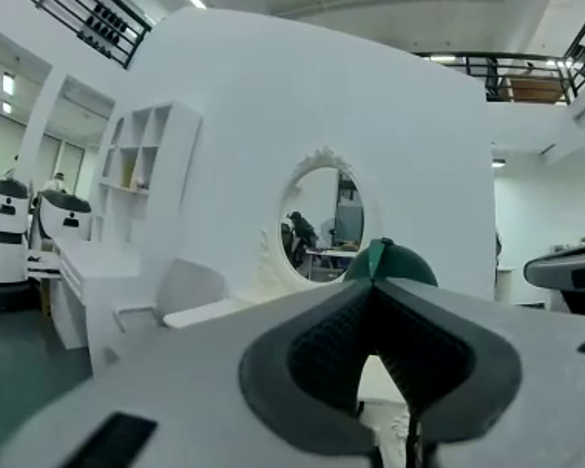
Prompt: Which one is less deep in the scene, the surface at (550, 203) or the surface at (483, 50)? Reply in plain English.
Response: Comparing how far the surface at (550, 203) and the surface at (483, 50) are from the camera, the nearer is the surface at (550, 203).

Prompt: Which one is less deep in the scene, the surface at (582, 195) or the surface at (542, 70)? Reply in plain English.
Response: Comparing how far the surface at (582, 195) and the surface at (542, 70) are from the camera, the nearer is the surface at (542, 70).

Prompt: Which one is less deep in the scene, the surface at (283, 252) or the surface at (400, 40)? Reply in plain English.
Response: Comparing how far the surface at (283, 252) and the surface at (400, 40) are from the camera, the nearer is the surface at (283, 252).

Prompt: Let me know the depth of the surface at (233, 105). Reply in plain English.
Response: The z-distance from the camera to the surface at (233, 105) is 1.51 m.

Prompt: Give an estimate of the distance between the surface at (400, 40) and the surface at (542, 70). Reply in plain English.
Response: The direct distance between the surface at (400, 40) and the surface at (542, 70) works out to 3.68 m.

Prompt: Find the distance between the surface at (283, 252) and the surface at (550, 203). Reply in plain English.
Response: The Euclidean distance from the surface at (283, 252) to the surface at (550, 203) measures 4.18 m.

